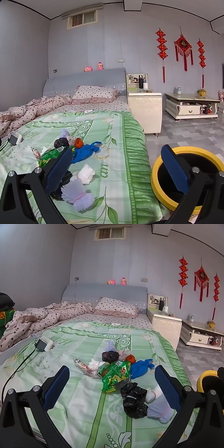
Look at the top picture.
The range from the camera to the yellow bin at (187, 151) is 0.32 m.
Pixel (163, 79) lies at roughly 2.31 m from the camera.
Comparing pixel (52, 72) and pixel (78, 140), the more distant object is pixel (52, 72).
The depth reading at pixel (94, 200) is 0.20 m.
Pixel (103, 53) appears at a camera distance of 2.30 m.
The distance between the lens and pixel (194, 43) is 1.86 m.
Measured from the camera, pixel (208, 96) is 2.06 m away.
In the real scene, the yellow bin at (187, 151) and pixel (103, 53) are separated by 2.53 m, point to point.
